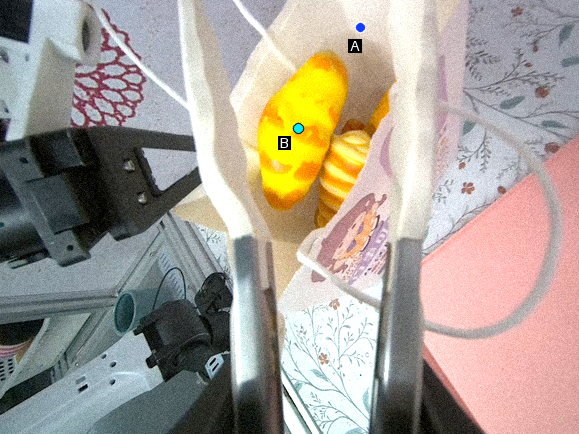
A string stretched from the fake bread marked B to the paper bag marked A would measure 4 in.
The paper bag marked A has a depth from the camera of 8 in.
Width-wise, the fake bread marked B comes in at 2 in.
